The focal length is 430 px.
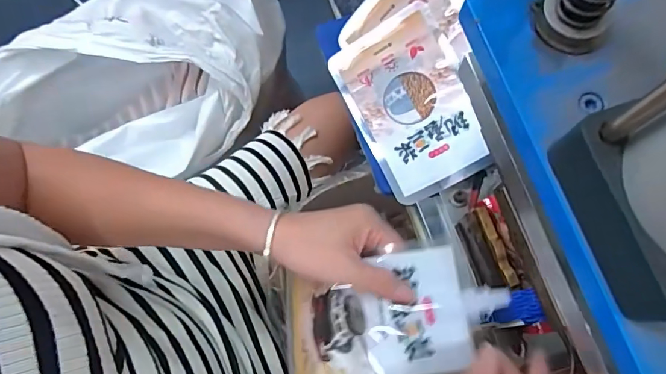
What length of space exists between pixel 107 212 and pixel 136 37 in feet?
1.277

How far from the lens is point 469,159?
15.31 inches

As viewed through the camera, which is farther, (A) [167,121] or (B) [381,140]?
(A) [167,121]

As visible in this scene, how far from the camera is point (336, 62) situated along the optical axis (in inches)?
17.15

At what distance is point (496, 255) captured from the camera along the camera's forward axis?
0.350 metres

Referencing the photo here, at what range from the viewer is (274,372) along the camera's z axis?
474mm

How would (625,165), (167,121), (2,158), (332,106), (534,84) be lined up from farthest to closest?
(167,121) > (332,106) > (2,158) > (534,84) > (625,165)

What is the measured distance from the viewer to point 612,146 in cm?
15.1

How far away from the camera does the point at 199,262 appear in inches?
18.55

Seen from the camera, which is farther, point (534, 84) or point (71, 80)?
point (71, 80)

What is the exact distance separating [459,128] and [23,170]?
351mm

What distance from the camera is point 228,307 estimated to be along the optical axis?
47.8 cm

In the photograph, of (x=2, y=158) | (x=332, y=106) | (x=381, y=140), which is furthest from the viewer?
(x=332, y=106)

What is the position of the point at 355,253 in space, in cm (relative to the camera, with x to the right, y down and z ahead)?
(1.7, 4.9, 31.6)

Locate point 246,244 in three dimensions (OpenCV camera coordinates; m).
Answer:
(-0.067, 0.045, 0.336)

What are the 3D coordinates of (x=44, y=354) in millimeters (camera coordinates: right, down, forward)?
(-136, 80, 206)

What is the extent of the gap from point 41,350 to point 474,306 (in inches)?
10.44

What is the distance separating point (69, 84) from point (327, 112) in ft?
1.718

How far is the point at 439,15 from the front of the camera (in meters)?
0.411

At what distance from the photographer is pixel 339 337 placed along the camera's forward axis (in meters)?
0.330

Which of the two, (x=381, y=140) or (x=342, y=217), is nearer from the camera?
(x=342, y=217)

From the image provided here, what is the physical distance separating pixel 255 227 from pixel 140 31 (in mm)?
453

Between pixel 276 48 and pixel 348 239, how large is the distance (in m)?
0.529
